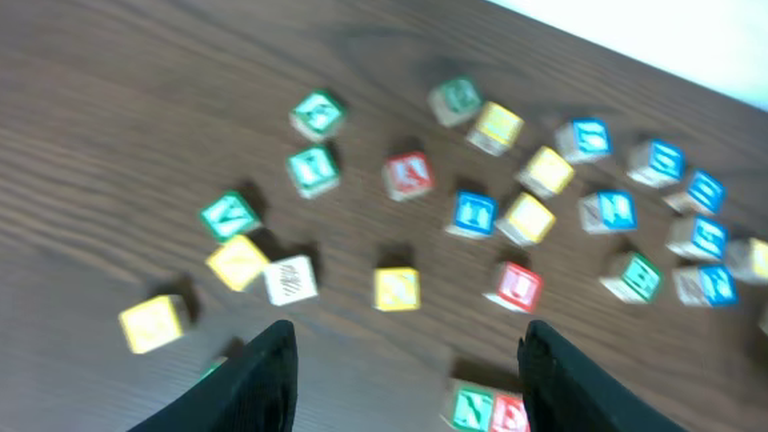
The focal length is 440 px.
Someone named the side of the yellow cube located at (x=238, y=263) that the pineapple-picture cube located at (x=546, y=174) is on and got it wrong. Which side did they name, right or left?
left
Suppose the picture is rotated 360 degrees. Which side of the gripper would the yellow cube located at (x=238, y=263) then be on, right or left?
left
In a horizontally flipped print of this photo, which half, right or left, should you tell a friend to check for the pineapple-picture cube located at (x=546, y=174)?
left
